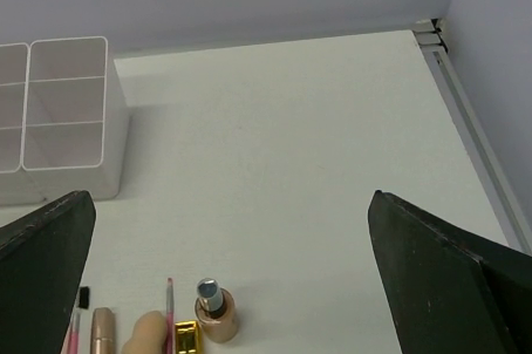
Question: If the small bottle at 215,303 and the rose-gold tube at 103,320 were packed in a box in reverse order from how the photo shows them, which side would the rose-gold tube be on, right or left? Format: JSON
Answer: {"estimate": "right"}

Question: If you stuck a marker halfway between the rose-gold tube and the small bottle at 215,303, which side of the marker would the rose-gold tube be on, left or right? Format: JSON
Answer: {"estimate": "left"}

